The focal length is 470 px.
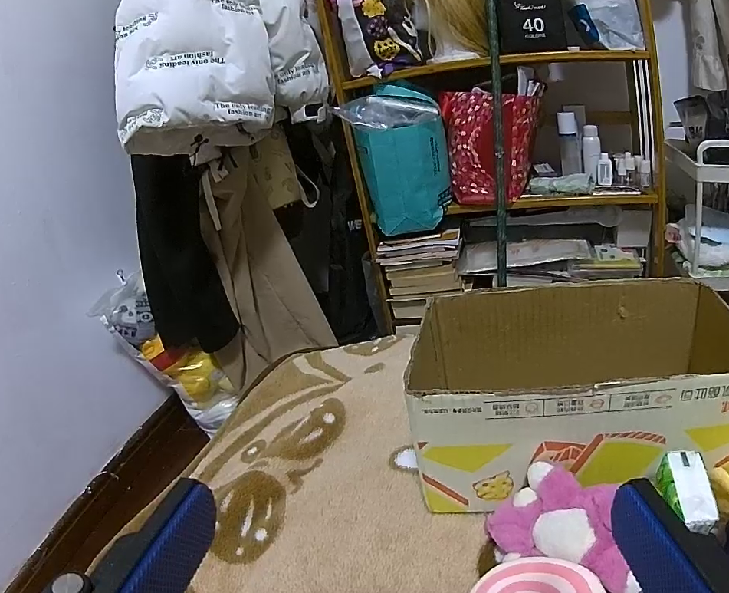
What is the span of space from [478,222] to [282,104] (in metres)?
0.53

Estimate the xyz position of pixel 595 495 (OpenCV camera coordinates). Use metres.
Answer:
(0.128, 0.109, 0.224)

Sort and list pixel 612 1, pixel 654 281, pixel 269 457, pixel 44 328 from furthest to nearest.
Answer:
pixel 44 328
pixel 612 1
pixel 269 457
pixel 654 281

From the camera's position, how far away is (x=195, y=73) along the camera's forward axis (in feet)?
2.25

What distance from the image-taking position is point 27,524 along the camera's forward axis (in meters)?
0.81

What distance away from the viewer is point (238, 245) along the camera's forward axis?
3.501ft

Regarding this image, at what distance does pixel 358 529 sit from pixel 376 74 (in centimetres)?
91.9

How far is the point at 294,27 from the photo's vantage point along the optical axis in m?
0.83

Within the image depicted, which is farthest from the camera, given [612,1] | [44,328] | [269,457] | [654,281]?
[44,328]

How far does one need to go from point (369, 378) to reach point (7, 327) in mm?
869

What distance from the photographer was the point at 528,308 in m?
0.39

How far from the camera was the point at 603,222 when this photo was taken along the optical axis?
1021 millimetres

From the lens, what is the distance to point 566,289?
37.3 cm

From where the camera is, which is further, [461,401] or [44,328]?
[44,328]

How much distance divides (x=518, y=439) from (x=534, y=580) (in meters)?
0.09

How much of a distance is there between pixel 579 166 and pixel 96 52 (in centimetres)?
127.6

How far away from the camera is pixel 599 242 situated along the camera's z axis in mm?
1051

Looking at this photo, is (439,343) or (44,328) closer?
(439,343)

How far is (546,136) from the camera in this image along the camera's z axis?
3.585 feet

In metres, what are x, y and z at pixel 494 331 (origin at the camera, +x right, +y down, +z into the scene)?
(0.113, 0.029, 0.402)

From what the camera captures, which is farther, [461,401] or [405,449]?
[405,449]

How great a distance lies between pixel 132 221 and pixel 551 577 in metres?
1.23

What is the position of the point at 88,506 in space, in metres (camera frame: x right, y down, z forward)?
(-0.713, 0.499, 0.958)
